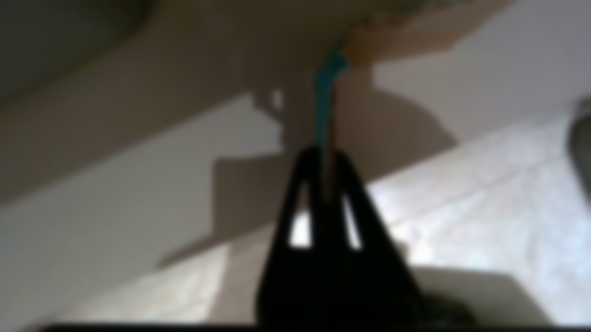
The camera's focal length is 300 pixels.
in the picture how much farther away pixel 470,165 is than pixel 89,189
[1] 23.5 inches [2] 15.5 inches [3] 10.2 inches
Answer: 2
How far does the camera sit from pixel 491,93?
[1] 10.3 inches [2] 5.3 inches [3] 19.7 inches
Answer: 2
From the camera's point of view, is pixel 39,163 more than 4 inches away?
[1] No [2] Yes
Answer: 2
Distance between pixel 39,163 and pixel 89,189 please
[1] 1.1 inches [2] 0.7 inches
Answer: 1
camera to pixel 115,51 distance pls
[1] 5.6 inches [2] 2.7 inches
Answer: 1
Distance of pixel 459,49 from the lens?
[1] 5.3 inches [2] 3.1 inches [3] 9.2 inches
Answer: 1
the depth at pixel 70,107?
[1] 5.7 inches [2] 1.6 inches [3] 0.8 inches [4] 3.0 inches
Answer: 1
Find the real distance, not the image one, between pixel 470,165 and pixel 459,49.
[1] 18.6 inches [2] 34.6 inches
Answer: 1
